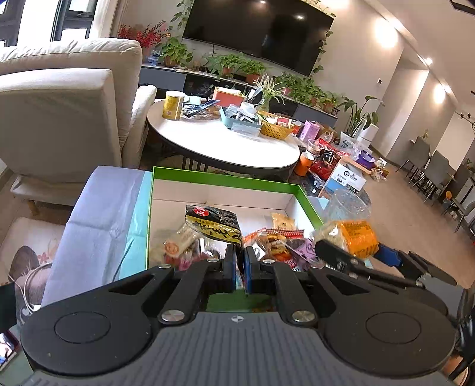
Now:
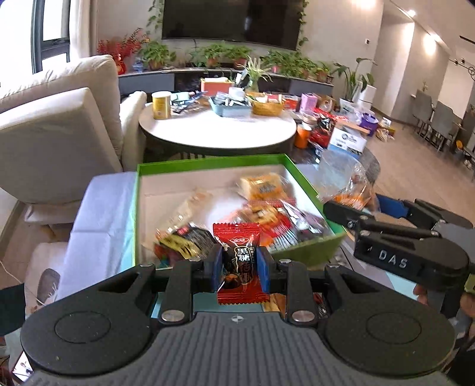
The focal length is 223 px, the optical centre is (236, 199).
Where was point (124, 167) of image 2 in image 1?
[123, 159]
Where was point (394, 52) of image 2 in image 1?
[403, 96]
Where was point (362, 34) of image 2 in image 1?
[376, 73]
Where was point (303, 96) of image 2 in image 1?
[307, 122]
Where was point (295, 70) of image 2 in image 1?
[304, 96]
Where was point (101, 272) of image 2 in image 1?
[98, 273]
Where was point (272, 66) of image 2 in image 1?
[284, 88]
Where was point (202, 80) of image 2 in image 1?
[215, 88]
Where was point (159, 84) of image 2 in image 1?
[169, 82]
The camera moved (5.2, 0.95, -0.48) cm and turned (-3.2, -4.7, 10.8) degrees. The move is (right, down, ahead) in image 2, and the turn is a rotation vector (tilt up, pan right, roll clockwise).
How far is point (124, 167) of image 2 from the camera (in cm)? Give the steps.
Match in image 1: (123, 159)
Lens distortion: too large to triangulate
Depth by eye ≈ 77.6 cm
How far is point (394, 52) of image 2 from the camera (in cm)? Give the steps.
Match in image 1: (403, 96)
Lens distortion: too large to triangulate
Depth by eye ≈ 247.7 cm
